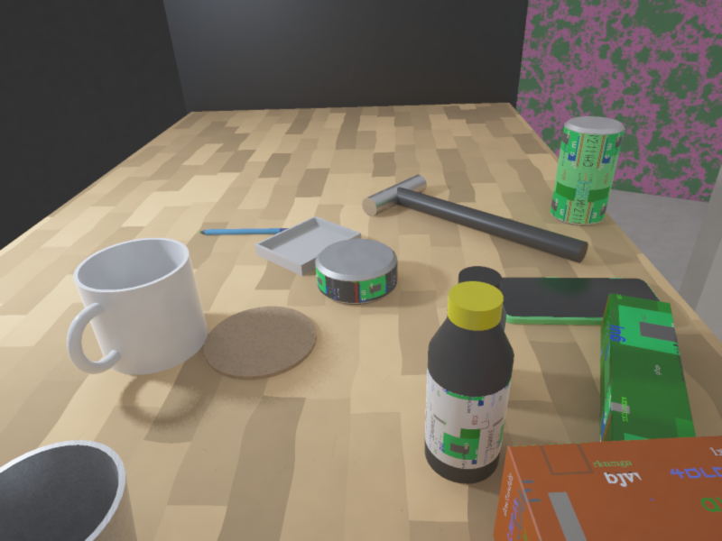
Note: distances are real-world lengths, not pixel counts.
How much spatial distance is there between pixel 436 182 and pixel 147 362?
51.3 cm

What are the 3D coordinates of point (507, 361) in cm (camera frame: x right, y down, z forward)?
(8.3, 5.2, 28.8)

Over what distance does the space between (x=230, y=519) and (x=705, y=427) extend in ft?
1.086

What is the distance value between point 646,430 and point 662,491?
0.088 meters

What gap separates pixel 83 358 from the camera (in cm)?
38.4

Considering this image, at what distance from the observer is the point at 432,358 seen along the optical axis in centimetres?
29.7

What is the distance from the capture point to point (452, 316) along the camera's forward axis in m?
0.282

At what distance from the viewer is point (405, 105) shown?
4.031ft

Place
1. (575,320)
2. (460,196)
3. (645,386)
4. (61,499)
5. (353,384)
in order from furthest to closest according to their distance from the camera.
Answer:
(460,196) → (575,320) → (353,384) → (645,386) → (61,499)

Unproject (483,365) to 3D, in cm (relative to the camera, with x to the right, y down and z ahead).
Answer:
(6.8, 5.3, 28.1)

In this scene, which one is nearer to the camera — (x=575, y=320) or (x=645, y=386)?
(x=645, y=386)

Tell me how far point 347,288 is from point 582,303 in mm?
224

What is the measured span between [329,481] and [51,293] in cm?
39.8

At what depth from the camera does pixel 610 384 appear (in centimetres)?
34.8

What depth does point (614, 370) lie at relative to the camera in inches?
14.10

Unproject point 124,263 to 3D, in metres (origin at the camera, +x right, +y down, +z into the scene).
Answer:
(-0.218, -0.006, 0.466)

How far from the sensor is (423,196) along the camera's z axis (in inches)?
26.63

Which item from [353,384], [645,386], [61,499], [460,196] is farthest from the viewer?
[460,196]

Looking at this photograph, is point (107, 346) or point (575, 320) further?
point (575, 320)

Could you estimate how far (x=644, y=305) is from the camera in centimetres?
42.3

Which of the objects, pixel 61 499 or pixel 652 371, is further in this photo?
pixel 652 371

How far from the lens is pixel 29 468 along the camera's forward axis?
26.3cm

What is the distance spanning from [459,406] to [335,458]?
0.106m
